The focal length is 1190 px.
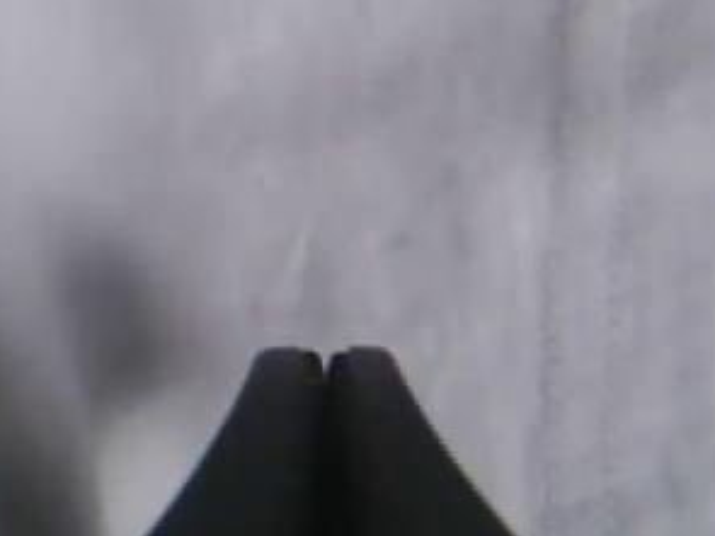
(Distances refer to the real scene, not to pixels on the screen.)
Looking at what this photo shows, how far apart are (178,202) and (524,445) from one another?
5.2 centimetres

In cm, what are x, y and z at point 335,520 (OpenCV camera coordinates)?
(-0.2, 2.0, 10.2)

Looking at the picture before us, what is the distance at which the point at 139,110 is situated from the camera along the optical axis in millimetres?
144

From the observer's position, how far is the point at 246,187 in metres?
0.15

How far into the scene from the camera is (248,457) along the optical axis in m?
0.10

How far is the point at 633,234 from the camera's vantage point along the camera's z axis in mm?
145

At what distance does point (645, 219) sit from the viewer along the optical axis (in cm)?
14.4

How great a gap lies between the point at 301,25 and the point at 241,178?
21 millimetres

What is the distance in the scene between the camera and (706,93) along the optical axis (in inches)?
5.48

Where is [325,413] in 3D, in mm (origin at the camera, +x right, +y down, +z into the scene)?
(-3, 12, 104)

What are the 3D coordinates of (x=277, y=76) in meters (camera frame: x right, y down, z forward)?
(-0.010, -0.023, 0.145)

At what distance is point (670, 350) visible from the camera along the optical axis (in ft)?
0.49

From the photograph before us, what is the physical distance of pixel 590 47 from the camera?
138mm

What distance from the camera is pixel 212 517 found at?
8.7 cm
